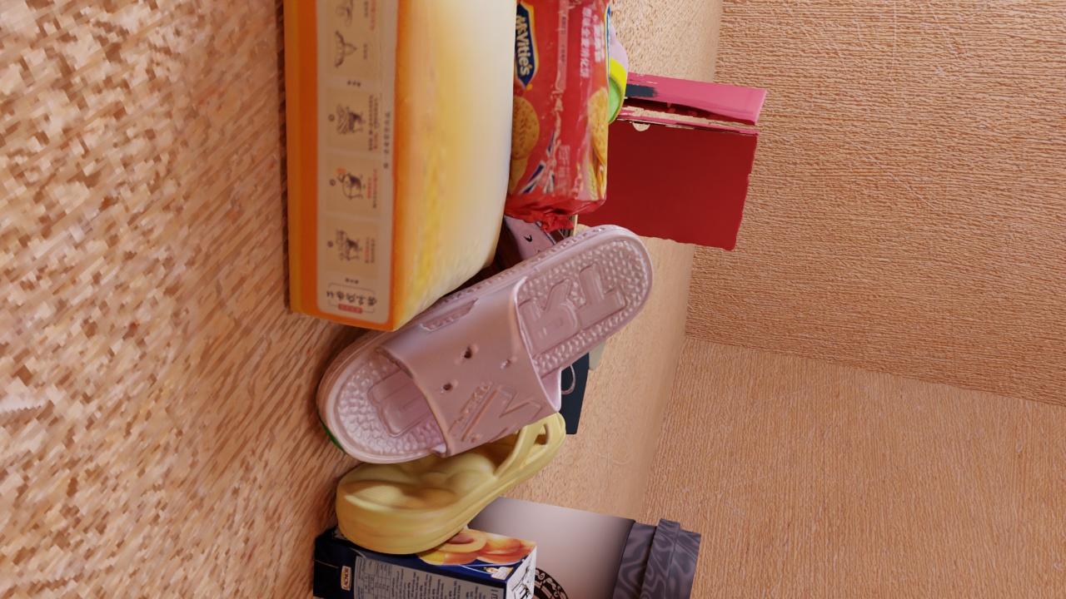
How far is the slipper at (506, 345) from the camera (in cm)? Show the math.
Edges: (330, 436), (653, 281)
Real span across the view ~ 22.2 cm
Span in the image = sqrt((653 - 330)**2 + (436 - 281)**2) = 358 px
Focal length ~ 760 px
Distance = focal length * real span / span in the image = 760 * 22.2 / 358 = 47.1 cm
